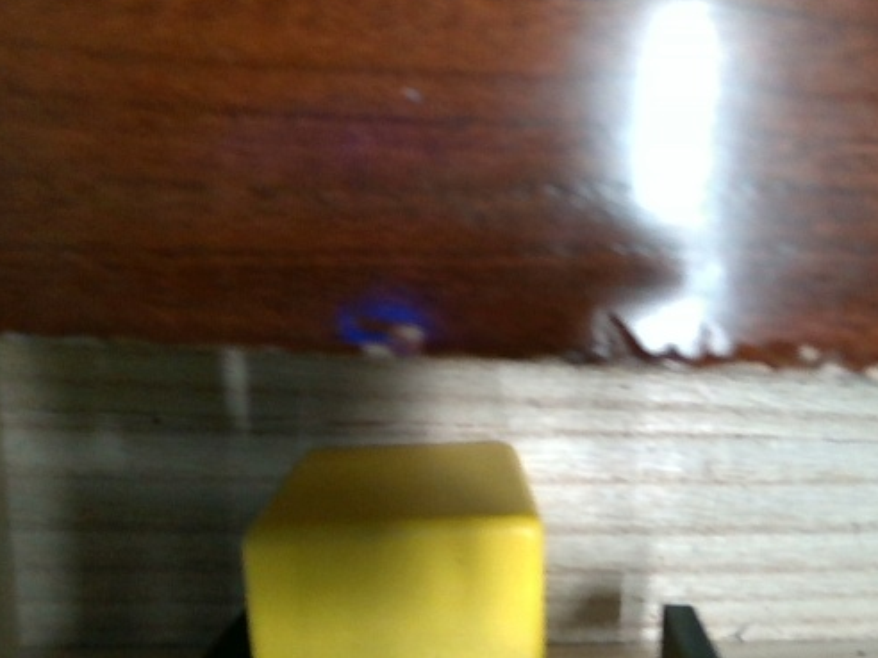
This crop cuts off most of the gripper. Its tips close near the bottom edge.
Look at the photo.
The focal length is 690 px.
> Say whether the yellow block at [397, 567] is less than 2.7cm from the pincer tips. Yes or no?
no
